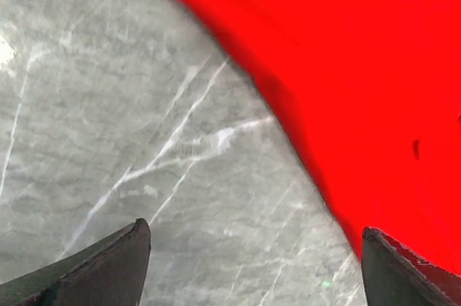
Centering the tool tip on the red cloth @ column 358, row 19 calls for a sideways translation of 0.065 metres right.
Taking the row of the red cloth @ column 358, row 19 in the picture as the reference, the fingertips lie below it.
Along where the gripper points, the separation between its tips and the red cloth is 0.207 metres.
